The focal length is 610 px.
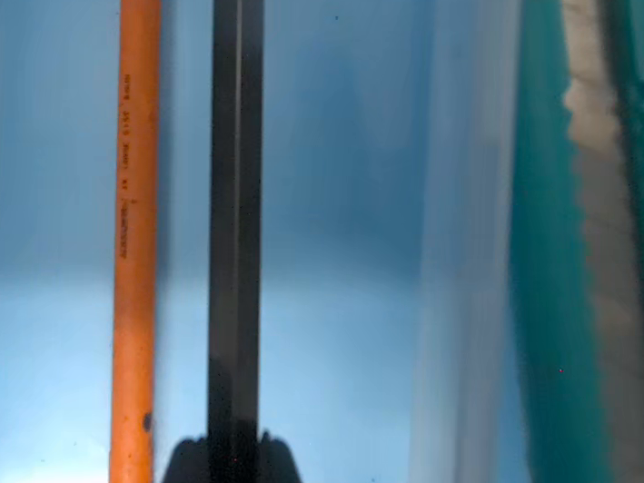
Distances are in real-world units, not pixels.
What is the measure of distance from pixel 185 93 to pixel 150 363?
2.62 inches

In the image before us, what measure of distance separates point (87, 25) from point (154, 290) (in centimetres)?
6.7

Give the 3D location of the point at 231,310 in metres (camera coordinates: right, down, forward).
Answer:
(-0.014, 0.009, 0.089)

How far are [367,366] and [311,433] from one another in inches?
0.90

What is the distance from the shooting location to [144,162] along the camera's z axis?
0.151 m

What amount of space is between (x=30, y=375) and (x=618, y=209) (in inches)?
5.46

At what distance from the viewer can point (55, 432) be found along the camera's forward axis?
0.161 m

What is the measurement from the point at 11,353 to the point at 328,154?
9.7 centimetres

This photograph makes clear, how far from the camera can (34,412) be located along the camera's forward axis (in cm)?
15.9

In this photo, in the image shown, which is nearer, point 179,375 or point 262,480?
point 262,480

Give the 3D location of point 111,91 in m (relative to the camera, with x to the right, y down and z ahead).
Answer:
(-0.056, -0.037, 0.152)

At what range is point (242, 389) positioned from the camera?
0.300ft

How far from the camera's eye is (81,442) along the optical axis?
0.163m

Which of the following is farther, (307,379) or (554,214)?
(307,379)

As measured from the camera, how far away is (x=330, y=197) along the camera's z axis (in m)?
0.171

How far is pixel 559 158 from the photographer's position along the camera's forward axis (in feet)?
0.300

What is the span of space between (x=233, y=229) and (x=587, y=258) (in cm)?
5.2

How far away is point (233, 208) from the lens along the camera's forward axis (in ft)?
0.286

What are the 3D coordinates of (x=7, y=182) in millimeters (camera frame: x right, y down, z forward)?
(-82, -14, 149)

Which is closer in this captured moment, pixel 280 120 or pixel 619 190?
pixel 619 190

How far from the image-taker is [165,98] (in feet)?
0.512
